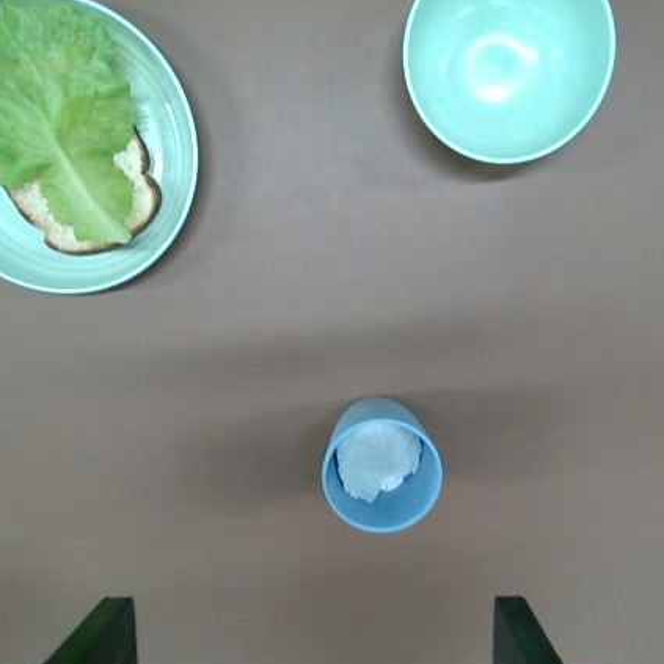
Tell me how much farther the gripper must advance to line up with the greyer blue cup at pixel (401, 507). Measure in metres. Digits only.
0.264
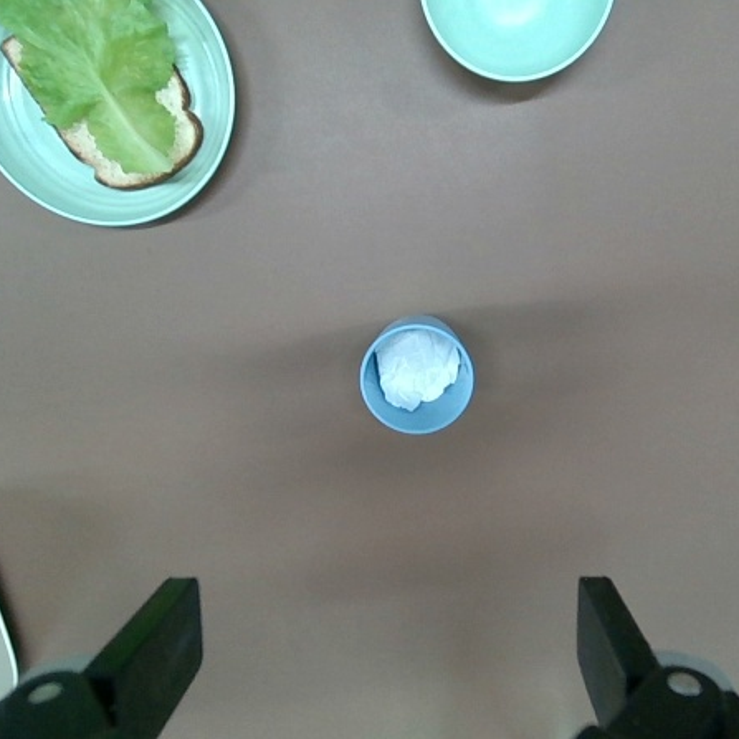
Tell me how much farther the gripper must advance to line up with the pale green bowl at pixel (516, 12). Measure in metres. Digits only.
0.337
